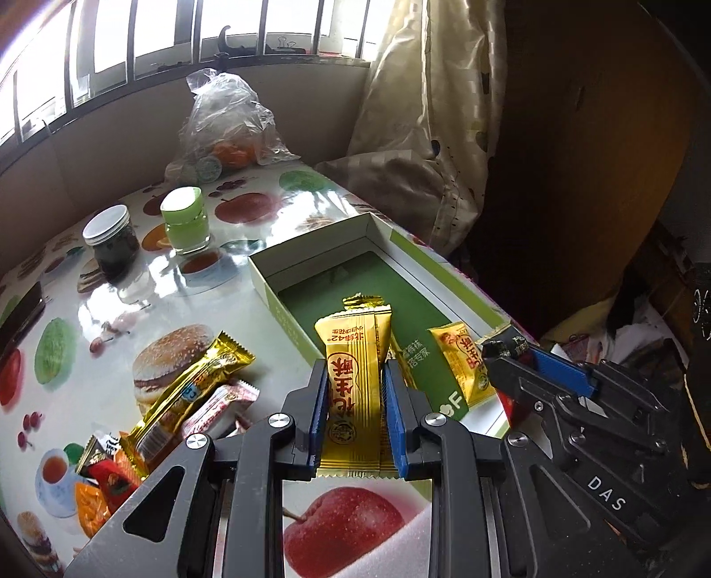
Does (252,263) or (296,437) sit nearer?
(296,437)

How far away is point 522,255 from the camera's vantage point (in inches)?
31.35

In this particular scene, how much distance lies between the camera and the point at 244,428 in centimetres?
15.4

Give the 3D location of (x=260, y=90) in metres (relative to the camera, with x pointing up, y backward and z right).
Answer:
(0.448, -0.436, -0.201)

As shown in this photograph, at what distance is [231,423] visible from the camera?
15.4 centimetres

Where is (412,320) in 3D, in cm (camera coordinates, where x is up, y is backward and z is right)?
(-2.0, -24.7, 5.4)

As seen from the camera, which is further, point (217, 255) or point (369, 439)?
point (217, 255)

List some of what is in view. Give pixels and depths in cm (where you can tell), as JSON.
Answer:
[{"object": "open green-lined box", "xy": [378, 236], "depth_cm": 30.1}, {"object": "dark jar", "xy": [111, 240]}, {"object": "gold snack packet", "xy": [354, 378], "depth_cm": 10.8}, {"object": "curtain", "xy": [436, 134], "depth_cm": 50.0}, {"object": "green jar", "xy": [185, 222], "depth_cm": 24.6}, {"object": "small yellow packet", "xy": [465, 365], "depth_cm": 20.2}]

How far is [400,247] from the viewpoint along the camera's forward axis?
0.923ft

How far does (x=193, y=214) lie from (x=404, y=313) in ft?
0.797

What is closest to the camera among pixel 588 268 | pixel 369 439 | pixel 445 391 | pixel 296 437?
pixel 296 437

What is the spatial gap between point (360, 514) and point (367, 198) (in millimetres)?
599

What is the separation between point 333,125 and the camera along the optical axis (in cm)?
60.4

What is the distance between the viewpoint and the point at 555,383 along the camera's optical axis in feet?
0.332

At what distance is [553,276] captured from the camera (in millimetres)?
719

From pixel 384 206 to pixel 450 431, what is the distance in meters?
0.591

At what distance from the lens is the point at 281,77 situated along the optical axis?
44.1 cm

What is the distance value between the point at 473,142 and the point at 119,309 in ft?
2.323
